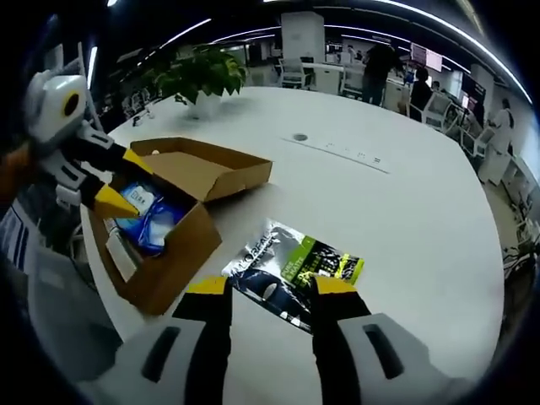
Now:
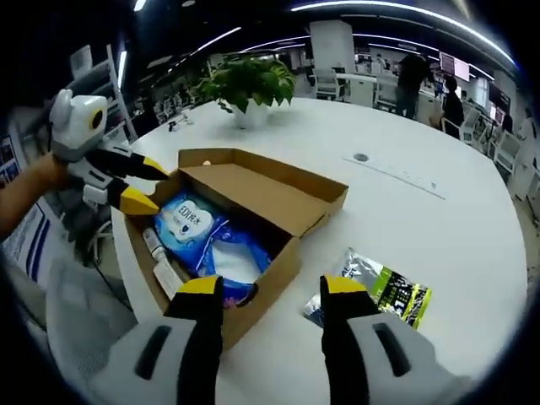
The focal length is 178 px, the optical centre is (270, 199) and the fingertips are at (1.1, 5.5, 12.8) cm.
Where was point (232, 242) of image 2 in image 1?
[163, 214]
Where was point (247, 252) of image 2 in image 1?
[171, 221]
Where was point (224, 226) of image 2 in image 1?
[160, 202]
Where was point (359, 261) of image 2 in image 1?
[279, 230]
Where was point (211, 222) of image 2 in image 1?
[152, 201]
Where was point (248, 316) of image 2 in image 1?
[168, 274]
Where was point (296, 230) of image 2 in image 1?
[203, 197]
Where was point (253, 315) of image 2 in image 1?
[174, 274]
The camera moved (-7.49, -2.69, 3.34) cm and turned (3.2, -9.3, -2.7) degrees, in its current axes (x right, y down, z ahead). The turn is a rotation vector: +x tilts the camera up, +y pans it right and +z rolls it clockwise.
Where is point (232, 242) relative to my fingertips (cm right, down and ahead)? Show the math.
Match in image 1: (163, 214)
Lens distortion: too large to triangulate
Estimated depth ≈ 23.1 cm
Right of the camera ≈ -5.1 cm
Down from the camera ≈ 5.8 cm
Offset = (right, down, depth) - fingertips = (-5.1, 5.8, 23.1) - (1.1, 5.5, 12.8) = (-6.2, 0.3, 10.3) cm
If I closed now, would that point be between the fingertips? no
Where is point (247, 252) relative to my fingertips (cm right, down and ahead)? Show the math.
Match in image 1: (171, 221)
Lens distortion: too large to triangulate
Estimated depth ≈ 21.7 cm
Right of the camera ≈ -2.9 cm
Down from the camera ≈ 6.7 cm
Offset = (right, down, depth) - fingertips = (-2.9, 6.7, 21.7) - (1.1, 5.5, 12.8) = (-4.0, 1.2, 8.9) cm
If I closed now, would that point be between the fingertips? no
